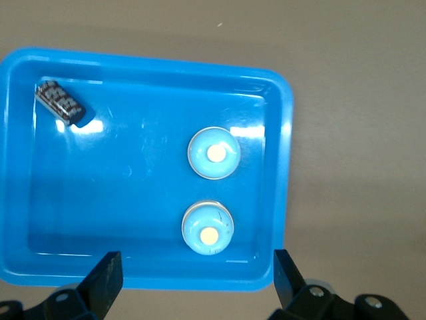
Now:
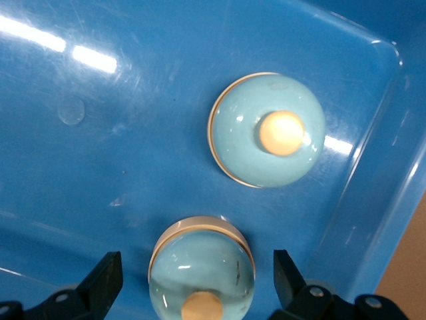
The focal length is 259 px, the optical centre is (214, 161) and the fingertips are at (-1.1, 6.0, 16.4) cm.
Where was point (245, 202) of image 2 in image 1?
[217, 188]
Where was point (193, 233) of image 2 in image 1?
[197, 207]
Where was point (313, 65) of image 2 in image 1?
[226, 116]
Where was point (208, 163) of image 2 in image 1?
[194, 175]
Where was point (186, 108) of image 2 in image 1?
[176, 153]
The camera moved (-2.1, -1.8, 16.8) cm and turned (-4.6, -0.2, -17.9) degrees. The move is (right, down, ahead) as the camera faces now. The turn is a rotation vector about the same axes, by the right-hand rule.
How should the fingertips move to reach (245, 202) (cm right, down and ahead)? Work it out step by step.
Same point in image 1: (217, 188)
Lens distortion: small
With the camera's turn undone = (217, 188) rotated by (4.6, 0.2, 17.9) degrees = (213, 167)
Shift in y = 167 - 202 = -35 px
Pixels from centre = 167 - 161 = 6 px
Depth = (focal length · move down - pixels from centre · move ahead) / shift = (259 · (-1.8) - 6 · 16.8) / (-35) = (-466.2 - 100.8) / (-35) = -567 / (-35) = 16.2 cm
Right of the camera = (x - centre x) · depth / focal length = (245 - 214) · 16.2 / 259 = 1.9 cm
Down from the camera = (y - centre y) · depth / focal length = (202 - 161) · 16.2 / 259 = 2.6 cm
Offset = (right, down, depth) - fingertips = (1.9, 2.6, 16.2) - (-1.1, 6.0, 16.4) = (3.0, -3.4, -0.2) cm
Between the fingers? no
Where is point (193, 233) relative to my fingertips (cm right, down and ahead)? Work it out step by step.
Same point in image 1: (197, 207)
Lens distortion: small
With the camera's turn undone = (197, 207) rotated by (4.6, 0.2, 17.9) degrees = (188, 179)
Shift in y = 179 - 233 = -54 px
Pixels from centre = 179 - 161 = 18 px
Depth = (focal length · move down - pixels from centre · move ahead) / shift = (259 · (-1.8) - 18 · 16.8) / (-54) = (-466.2 - 302.4) / (-54) = -768.6 / (-54) = 14.2 cm
Right of the camera = (x - centre x) · depth / focal length = (193 - 214) · 14.2 / 259 = -1.2 cm
Down from the camera = (y - centre y) · depth / focal length = (233 - 161) · 14.2 / 259 = 3.9 cm
Offset = (right, down, depth) - fingertips = (-1.2, 3.9, 14.2) - (-1.1, 6.0, 16.4) = (-0.1, -2.1, -2.2) cm
Between the fingers? no
